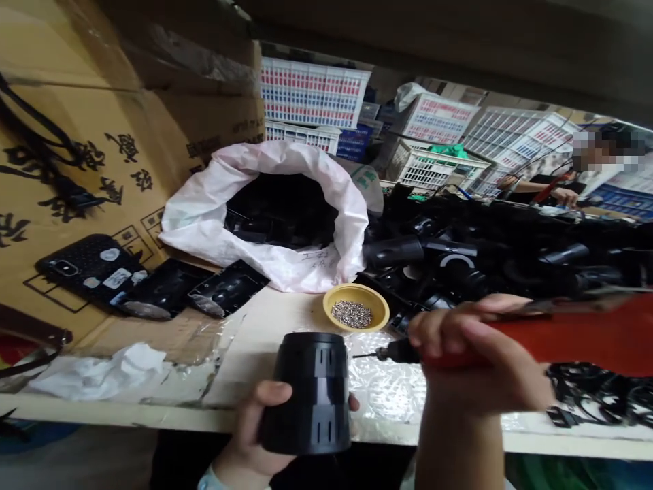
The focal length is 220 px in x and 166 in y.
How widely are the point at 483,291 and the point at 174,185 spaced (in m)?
0.598

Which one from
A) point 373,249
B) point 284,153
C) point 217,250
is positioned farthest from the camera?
point 373,249

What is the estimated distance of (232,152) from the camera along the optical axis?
33.1cm

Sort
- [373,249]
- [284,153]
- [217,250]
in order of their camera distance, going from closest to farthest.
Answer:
[284,153]
[217,250]
[373,249]

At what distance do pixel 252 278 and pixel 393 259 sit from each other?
0.269m

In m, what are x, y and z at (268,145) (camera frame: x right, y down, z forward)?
(-0.091, -0.206, 0.333)

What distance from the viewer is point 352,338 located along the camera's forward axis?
1.139ft

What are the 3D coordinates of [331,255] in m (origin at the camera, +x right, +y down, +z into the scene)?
(0.011, 0.030, 0.479)

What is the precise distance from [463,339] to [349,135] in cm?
331.9

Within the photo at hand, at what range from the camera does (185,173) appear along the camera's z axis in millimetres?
397

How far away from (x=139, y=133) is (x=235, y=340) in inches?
15.67

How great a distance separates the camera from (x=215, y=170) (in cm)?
33.6

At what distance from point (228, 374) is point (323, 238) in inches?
13.41

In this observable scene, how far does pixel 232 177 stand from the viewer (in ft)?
1.164

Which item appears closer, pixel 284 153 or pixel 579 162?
pixel 284 153

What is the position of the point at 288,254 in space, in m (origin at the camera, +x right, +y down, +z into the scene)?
(-0.080, 0.026, 0.450)

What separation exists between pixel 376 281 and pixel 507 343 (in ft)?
0.864

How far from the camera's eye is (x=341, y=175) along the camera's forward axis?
33.8 centimetres

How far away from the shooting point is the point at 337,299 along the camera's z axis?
39.4 centimetres

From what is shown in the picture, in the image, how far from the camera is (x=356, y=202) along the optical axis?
0.373 meters

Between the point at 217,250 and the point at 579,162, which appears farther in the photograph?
the point at 579,162

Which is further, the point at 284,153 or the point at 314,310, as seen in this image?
the point at 314,310

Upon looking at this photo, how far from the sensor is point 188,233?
1.198ft
